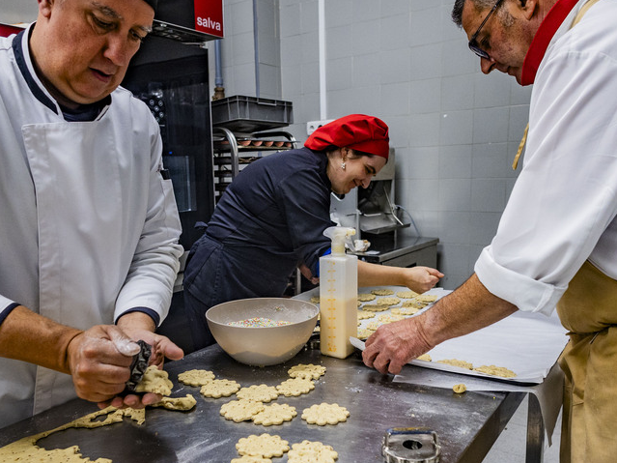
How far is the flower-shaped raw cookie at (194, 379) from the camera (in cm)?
138.3
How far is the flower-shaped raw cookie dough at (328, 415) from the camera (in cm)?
118.6
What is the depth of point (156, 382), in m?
1.293
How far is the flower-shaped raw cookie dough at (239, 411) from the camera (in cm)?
120.4
